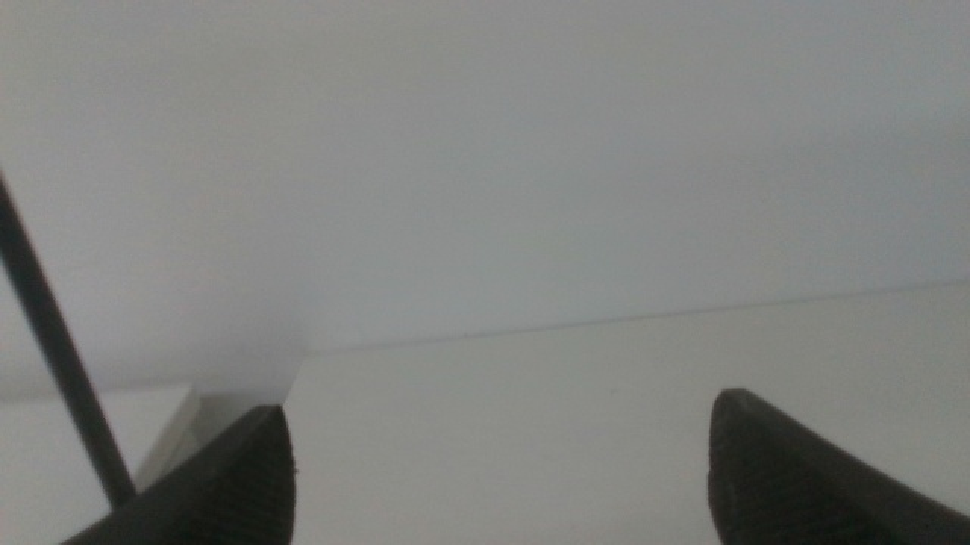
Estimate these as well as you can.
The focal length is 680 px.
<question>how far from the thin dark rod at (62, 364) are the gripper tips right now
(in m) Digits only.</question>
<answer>0.403</answer>
